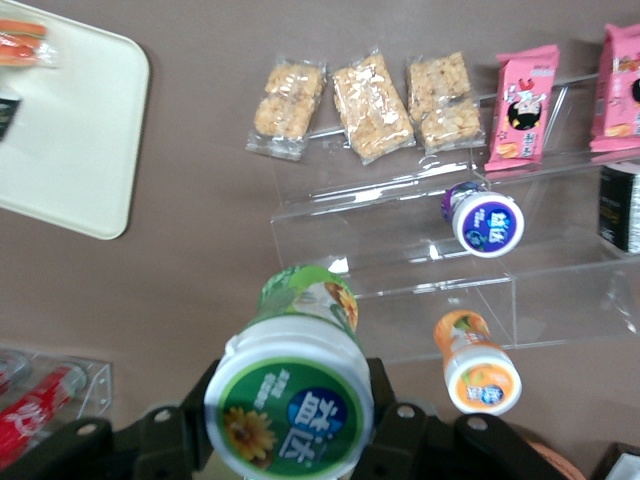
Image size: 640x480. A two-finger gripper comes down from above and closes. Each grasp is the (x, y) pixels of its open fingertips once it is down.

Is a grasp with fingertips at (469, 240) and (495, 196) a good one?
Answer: No

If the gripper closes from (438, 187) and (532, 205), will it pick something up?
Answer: Yes

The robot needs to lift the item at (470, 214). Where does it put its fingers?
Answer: [[450, 248], [510, 184]]

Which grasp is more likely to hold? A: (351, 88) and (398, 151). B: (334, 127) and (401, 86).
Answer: B

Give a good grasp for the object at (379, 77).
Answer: [[344, 144], [400, 86]]

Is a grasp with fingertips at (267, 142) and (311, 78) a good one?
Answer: No

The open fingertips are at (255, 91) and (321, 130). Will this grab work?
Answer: Yes

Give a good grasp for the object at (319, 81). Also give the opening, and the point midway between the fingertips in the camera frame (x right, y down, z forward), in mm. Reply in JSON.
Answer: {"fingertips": [[254, 98], [323, 118]], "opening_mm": 86, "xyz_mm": [-42, -156, 456]}

